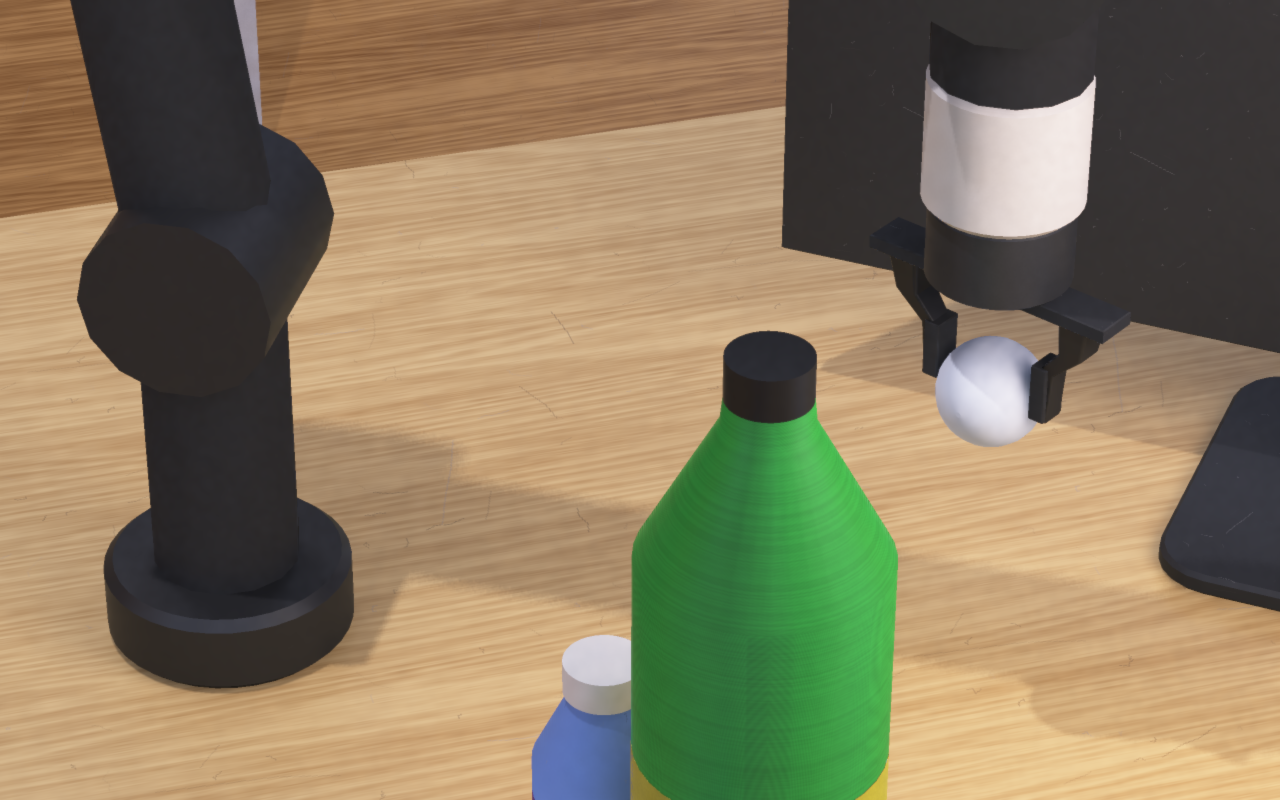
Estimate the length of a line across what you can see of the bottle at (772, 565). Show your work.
Actual size ≈ 8.7 cm
Edges: (631, 565), (897, 566)
Size in pixels = √((897 - 631)² + (566 - 565)²) = 266 px
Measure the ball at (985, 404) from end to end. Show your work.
Actual size ≈ 4.2 cm
Edges: (985, 446), (987, 336)
Size in pixels = √((987 - 985)² + (446 - 336)²) = 110 px
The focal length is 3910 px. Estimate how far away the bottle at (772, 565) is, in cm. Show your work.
Distance = focal length · actual size / size in pixels = 3910 · 8.7 / 266 = 127.9 cm
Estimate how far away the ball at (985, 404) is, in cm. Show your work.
Distance = focal length · actual size / size in pixels = 3910 · 4.2 / 110 = 149.3 cm
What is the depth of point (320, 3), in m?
3.787
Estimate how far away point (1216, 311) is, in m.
1.686
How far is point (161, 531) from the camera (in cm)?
160.2
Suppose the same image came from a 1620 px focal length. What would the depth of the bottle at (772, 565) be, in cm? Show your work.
Distance = focal length · actual size / size in pixels = 1620 · 8.7 / 266 = 53.0 cm
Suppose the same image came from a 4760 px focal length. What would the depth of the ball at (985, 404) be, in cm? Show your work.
Distance = focal length · actual size / size in pixels = 4760 · 4.2 / 110 = 181.7 cm
